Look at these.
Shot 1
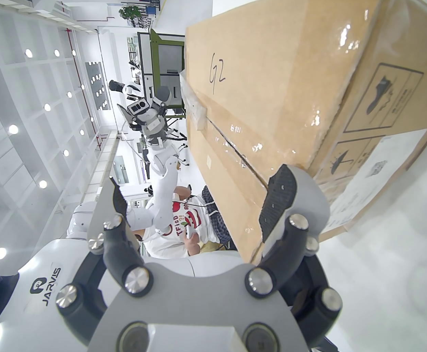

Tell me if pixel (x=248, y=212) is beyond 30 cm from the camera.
no
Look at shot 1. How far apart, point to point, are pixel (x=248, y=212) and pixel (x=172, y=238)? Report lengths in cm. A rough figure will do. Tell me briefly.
Roughly 94 cm.
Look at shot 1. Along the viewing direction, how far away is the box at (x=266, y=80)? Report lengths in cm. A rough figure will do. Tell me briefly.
Its depth is about 10 cm.
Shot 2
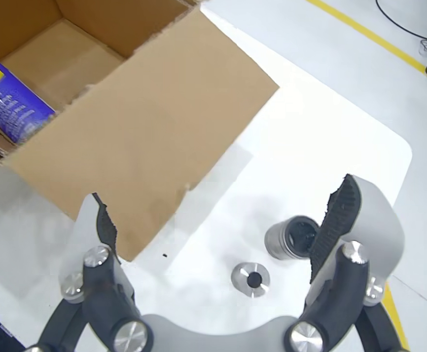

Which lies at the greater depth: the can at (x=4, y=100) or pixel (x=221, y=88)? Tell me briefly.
That's the can at (x=4, y=100).
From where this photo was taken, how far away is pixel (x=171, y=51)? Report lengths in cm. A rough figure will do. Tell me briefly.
Around 22 cm.
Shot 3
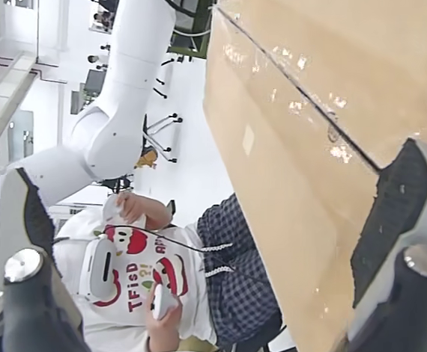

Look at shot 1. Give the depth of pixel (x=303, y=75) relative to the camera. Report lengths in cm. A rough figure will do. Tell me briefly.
Its depth is about 8 cm.
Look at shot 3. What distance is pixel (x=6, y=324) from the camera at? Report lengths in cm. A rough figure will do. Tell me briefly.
7 cm, roughly.
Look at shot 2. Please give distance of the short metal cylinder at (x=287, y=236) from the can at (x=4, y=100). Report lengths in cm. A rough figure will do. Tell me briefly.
My estimate is 38 cm.
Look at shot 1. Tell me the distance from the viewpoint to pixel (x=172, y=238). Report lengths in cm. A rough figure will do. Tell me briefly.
The camera is 99 cm from pixel (x=172, y=238).
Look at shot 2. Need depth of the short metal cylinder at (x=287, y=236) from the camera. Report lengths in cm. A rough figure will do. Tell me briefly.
Roughly 26 cm.
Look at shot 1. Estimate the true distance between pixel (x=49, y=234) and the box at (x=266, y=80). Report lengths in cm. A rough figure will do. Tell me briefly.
About 565 cm.
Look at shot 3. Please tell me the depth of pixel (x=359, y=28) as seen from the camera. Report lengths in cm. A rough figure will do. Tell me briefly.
Around 14 cm.
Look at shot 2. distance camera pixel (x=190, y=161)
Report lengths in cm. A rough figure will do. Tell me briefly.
It's 21 cm away.
